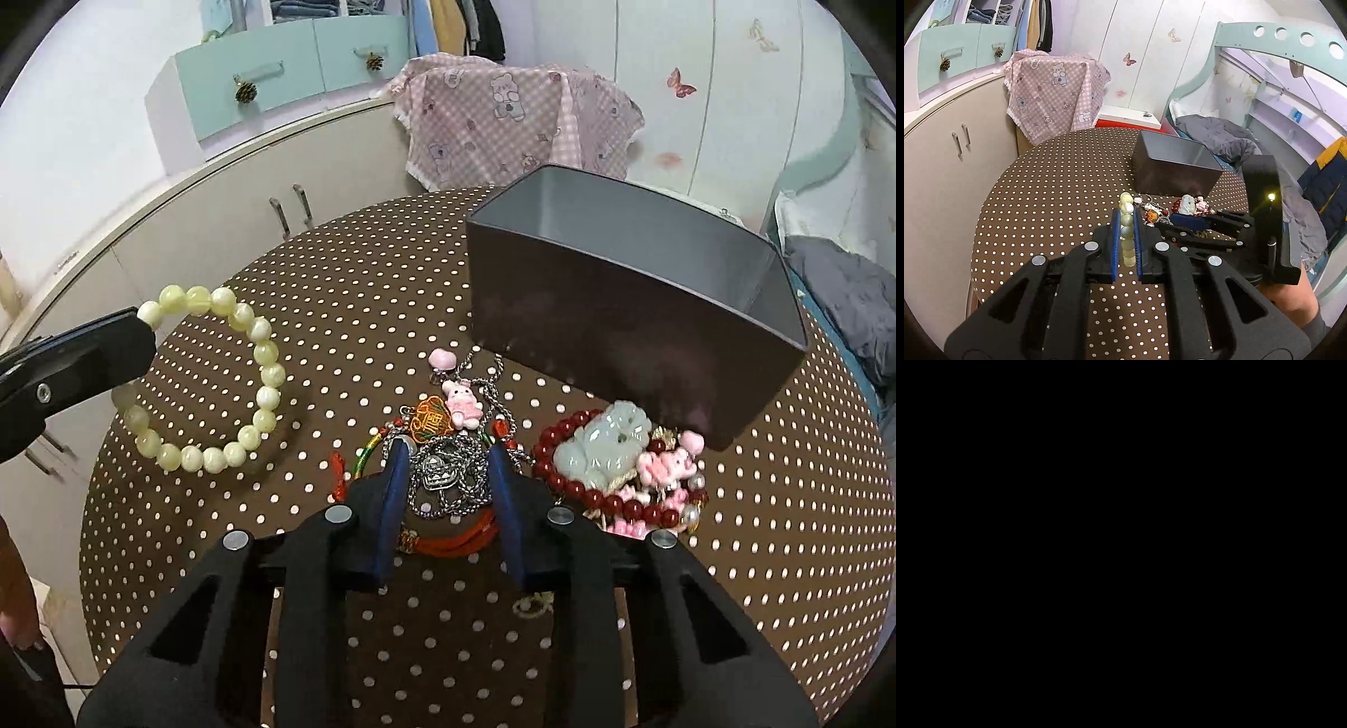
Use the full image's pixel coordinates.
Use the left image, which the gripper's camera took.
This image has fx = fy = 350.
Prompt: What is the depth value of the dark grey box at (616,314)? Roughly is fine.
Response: 11 centimetres

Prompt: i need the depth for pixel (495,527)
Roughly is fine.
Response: 11 centimetres

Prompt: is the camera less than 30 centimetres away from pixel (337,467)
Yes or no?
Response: yes

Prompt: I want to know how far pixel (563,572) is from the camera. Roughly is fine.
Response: 6 centimetres

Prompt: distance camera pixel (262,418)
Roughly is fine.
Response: 12 centimetres

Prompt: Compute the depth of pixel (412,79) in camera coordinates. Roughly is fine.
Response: 71 centimetres

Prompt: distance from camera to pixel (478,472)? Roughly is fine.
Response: 13 centimetres

